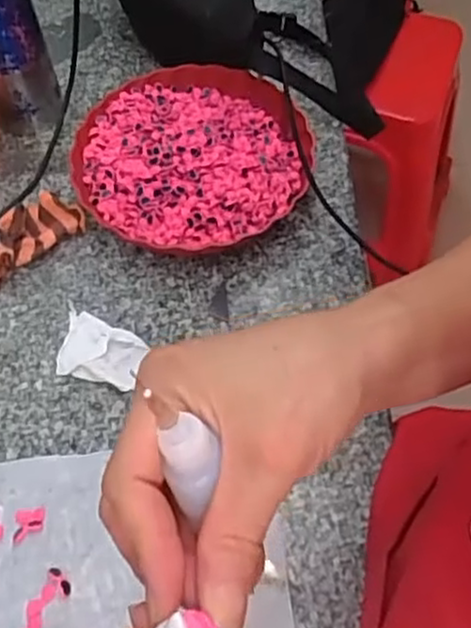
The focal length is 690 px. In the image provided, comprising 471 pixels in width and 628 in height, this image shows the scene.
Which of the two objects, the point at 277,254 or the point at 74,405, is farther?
the point at 277,254

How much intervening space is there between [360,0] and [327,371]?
40.63 inches

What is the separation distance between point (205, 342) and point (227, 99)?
555 mm

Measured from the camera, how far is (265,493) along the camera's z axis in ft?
0.743

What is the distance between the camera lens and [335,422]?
23.7 centimetres

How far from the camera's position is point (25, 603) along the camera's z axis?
0.543 metres

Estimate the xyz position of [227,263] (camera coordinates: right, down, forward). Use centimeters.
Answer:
(-0.8, -5.1, 68.0)

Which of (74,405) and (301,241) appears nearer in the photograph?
(74,405)

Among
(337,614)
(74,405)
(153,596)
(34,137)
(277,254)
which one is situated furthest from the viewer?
(34,137)

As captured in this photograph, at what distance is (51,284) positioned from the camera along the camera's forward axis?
676 millimetres

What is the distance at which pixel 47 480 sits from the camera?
1.921 ft

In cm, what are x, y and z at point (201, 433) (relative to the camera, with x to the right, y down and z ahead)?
(-1.1, 3.7, 23.0)

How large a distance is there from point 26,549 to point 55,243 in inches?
10.87

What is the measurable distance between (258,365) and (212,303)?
42.3 centimetres

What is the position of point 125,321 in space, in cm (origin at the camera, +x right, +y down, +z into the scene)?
(-10.4, 0.5, 65.4)

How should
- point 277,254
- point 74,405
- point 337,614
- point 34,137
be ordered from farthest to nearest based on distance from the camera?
1. point 34,137
2. point 277,254
3. point 74,405
4. point 337,614

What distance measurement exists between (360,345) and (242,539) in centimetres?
7.8

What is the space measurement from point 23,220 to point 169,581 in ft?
1.793

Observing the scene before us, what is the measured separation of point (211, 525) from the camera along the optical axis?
0.230m

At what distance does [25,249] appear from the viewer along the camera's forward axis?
2.207ft

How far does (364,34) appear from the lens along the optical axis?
1.051 metres

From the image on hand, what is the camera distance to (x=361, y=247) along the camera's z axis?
67.9 centimetres
